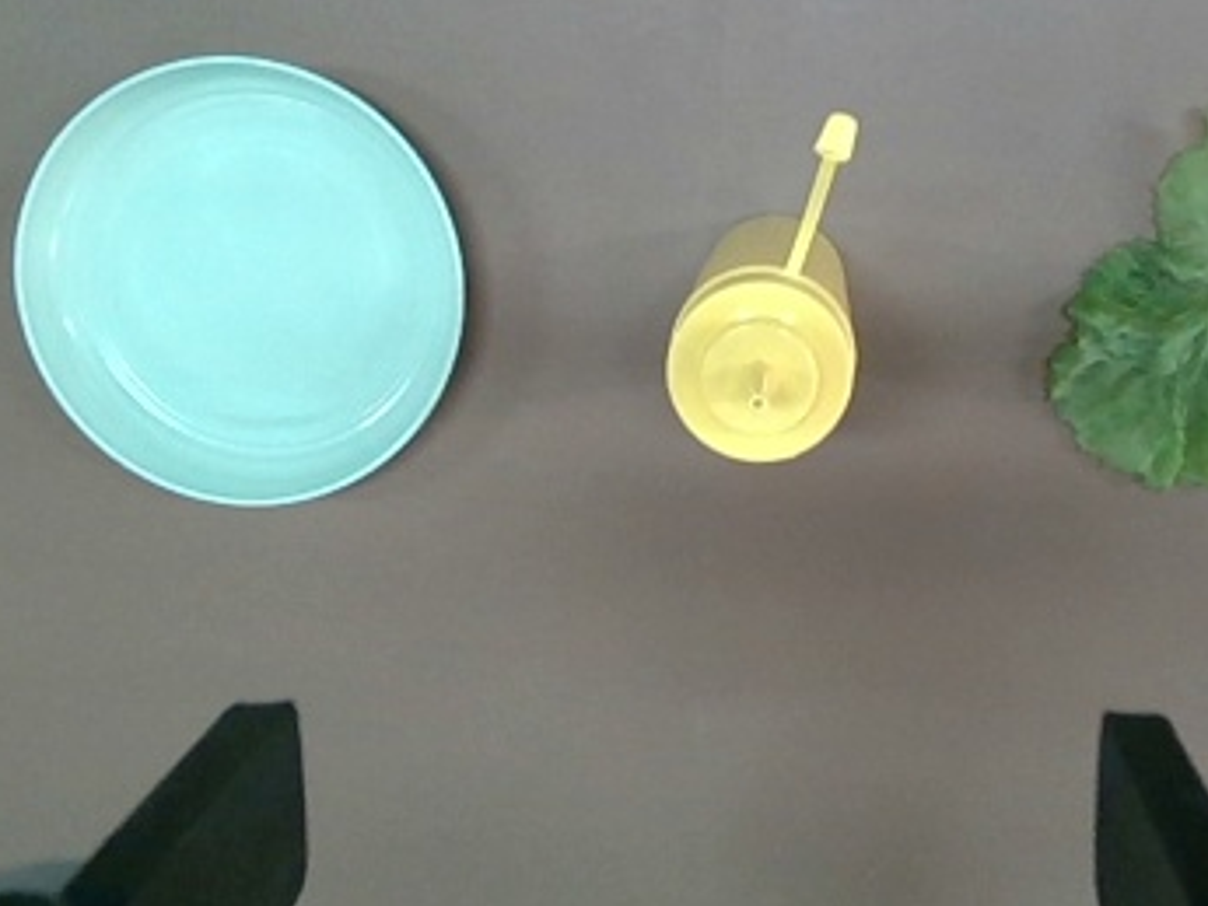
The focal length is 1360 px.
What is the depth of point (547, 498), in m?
0.62
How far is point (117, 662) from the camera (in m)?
0.64
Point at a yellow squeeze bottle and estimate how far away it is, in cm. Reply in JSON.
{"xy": [761, 337], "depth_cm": 43.4}
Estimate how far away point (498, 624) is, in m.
0.63
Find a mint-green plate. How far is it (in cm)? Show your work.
Position in the image: (239, 250)
Edge pixels: (77, 118), (404, 444)
Apparent size = sqrt((404 - 77)^2 + (444 - 118)^2) = 462 px
Physical size ≈ 19.8 cm
Depth = focal length * physical size / apparent size = 1360 * 19.8 / 462 = 58.3 cm
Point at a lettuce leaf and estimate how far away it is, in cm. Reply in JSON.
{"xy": [1188, 355], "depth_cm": 58.5}
